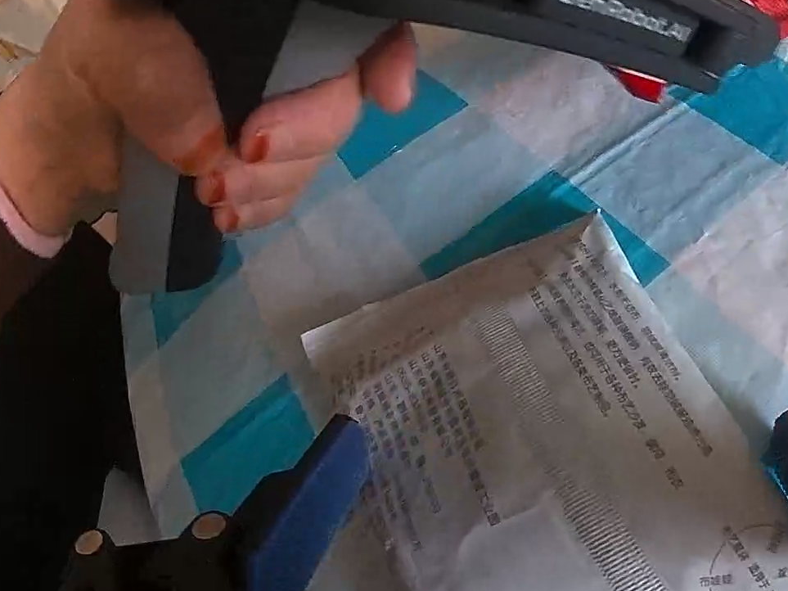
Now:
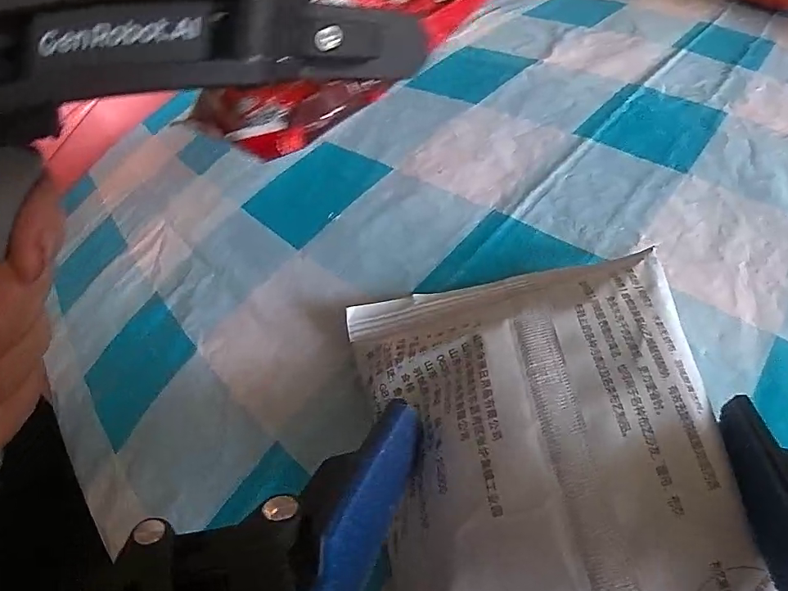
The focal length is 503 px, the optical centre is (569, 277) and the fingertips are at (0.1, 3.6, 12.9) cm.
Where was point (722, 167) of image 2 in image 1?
out of view
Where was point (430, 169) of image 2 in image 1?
[505, 110]
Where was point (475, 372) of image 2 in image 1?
[444, 383]
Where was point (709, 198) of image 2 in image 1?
out of view
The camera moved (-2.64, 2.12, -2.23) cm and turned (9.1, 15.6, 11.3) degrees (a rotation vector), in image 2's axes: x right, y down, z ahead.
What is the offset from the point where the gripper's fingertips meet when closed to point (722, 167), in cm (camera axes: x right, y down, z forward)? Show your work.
Match in image 1: out of view, so can't triangulate
Estimated depth: about 19.9 cm
Right of the camera: about 6.4 cm
Down from the camera: about -4.6 cm
Offset = (right, down, depth) - fingertips = (6.4, -4.6, 19.9) - (0.1, 3.6, 12.9) = (6.3, -8.2, 7.0) cm
If I closed now, would that point be between the fingertips? no
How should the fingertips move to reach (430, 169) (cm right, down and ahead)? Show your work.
Match in image 1: (505, 110)
Lens distortion: small
With the camera's turn undone = (505, 110) rotated by (-9.1, -15.6, -11.3) degrees = (337, 215)
Disparity in x = 337 - 430 = -93 px
Pixels from centre = 337 - 569 = -232 px
Depth = (focal length * move right - pixels from centre * move ahead) / disparity = (503 * (-2.64) - (-232) * (-2.23)) / (-93) = (-1327.92 - 517.36) / (-93) = -1845.28 / (-93) = 19.8 cm
Right of the camera: about -5.8 cm
Down from the camera: about -4.4 cm
Offset = (right, down, depth) - fingertips = (-5.8, -4.4, 19.8) - (0.1, 3.6, 12.9) = (-5.9, -8.0, 6.9) cm
If I closed now, would that point be between the fingertips? no
